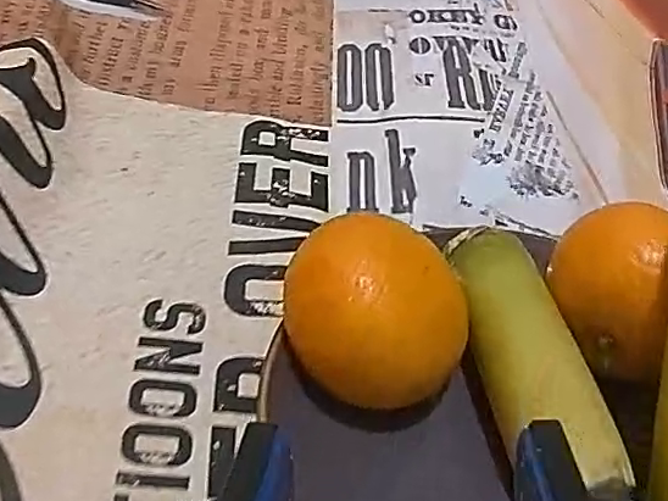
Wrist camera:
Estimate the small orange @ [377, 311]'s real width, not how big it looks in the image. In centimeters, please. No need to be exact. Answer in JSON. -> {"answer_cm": 6}
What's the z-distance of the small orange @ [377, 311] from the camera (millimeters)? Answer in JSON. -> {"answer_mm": 219}
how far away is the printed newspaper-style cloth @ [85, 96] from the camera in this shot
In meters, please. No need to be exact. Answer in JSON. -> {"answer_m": 0.33}
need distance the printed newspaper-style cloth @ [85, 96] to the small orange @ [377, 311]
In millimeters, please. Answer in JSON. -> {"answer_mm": 201}
